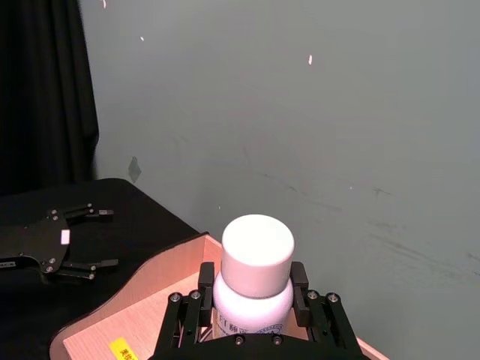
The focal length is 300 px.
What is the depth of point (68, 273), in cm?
31.5
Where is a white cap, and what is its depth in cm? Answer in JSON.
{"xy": [256, 246], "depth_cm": 13.4}
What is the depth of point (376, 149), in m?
0.353
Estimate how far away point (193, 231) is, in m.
0.640
